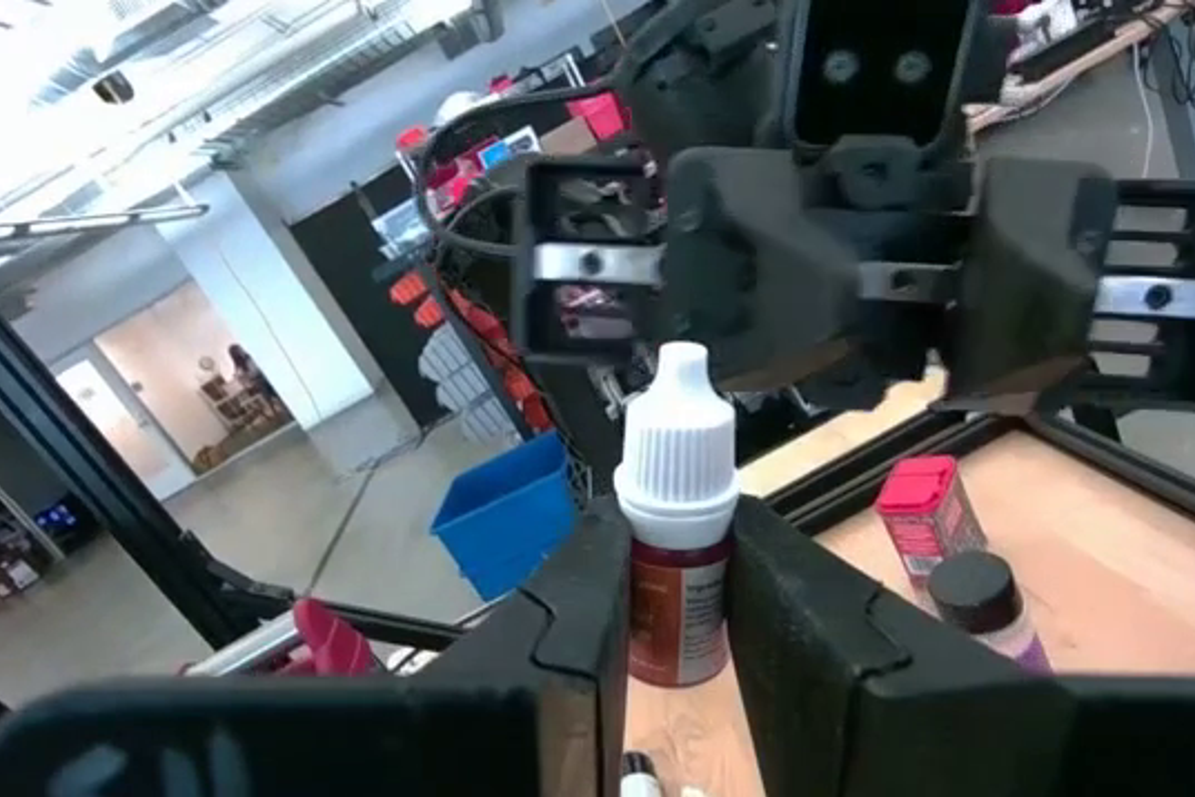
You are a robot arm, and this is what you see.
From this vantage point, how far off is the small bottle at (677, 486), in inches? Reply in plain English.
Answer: Estimated at 3.8 in.
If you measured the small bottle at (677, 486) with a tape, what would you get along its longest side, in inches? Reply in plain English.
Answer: Looks like 2.0 in.
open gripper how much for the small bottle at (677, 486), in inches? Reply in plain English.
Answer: It's about 0.6 in across.
